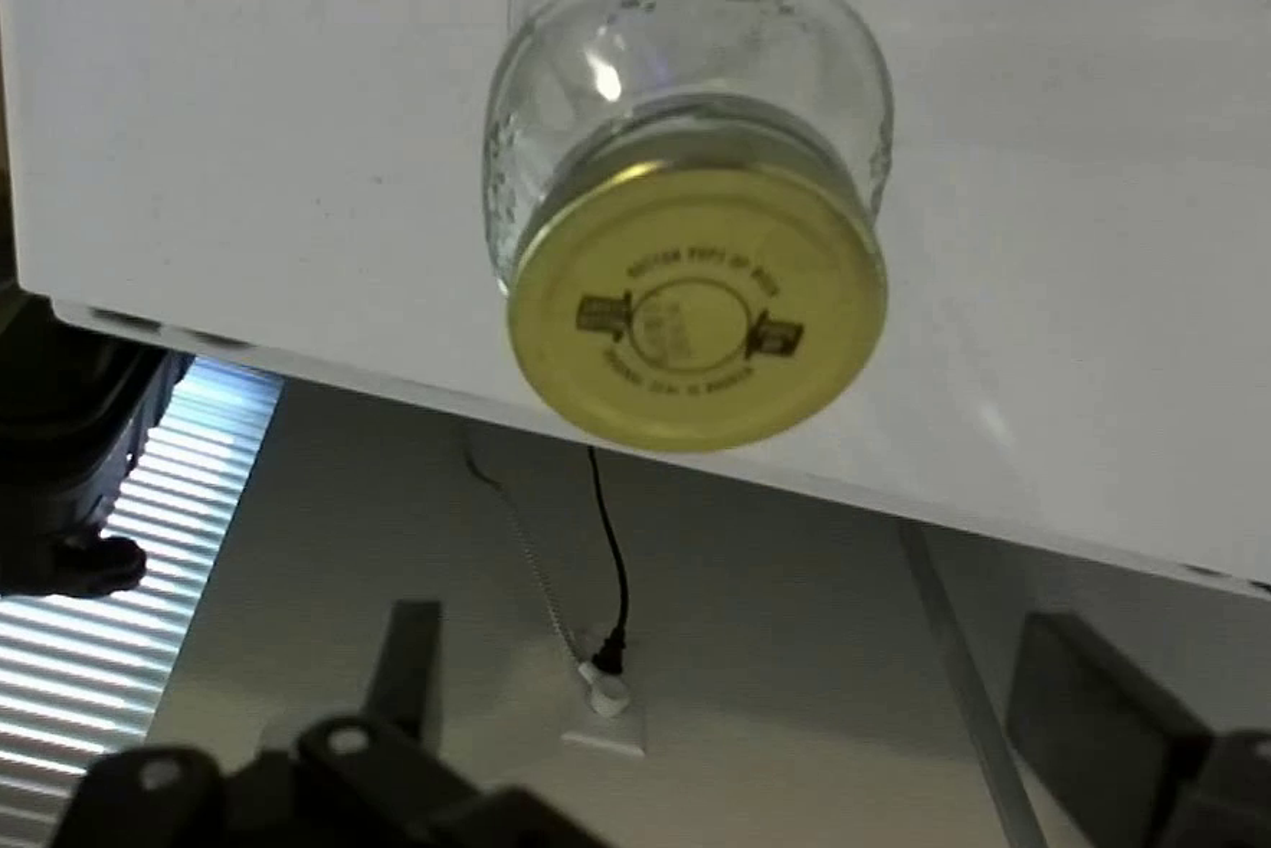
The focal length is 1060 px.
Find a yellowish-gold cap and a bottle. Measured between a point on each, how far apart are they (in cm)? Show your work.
Yellowish-gold cap: pixel (697, 285), depth ≈ 17.8 cm
Bottle: pixel (691, 113), depth ≈ 17.2 cm
Gap across the image ≈ 2.7 cm
Depth gap = 17.8 - 17.2 = 0.6 cm
Distance = sqrt(gap across the image^2 + depth gap^2) = sqrt(2.7^2 + 0.6^2) = 2.8 cm
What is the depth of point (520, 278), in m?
0.18
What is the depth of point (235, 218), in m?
0.36
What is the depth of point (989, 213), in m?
0.36
